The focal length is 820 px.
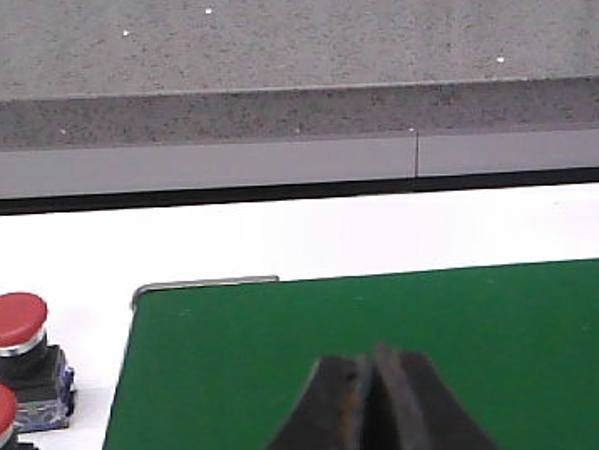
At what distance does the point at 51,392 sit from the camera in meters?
0.453

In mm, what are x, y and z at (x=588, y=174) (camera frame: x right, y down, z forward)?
(227, -40, 632)

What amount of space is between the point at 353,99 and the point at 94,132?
0.621 feet

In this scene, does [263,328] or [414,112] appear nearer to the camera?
[263,328]

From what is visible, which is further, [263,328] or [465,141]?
[465,141]

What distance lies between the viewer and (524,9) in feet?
2.228

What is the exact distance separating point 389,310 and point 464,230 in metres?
0.187

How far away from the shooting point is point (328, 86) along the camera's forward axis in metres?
0.582

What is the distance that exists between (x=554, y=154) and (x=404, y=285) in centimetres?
24.5

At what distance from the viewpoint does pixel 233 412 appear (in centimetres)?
38.0

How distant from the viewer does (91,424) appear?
47.2 centimetres

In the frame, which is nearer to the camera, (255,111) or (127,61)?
(255,111)

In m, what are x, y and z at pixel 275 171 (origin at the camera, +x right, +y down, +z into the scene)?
(-0.019, -0.041, 0.636)

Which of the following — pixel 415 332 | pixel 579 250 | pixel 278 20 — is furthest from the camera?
pixel 278 20

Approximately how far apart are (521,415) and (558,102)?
0.298 meters

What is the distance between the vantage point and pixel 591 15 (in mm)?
658

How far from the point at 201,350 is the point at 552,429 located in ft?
0.566

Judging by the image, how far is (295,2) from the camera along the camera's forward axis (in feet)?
2.348

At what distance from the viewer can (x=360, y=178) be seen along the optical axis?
63.9cm

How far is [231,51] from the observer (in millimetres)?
640

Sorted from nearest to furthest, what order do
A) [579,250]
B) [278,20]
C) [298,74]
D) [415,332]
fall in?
[415,332] → [579,250] → [298,74] → [278,20]

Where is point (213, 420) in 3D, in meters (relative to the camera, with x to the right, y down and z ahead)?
(-0.039, 0.088, 0.376)

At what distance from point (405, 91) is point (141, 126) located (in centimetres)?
19.2
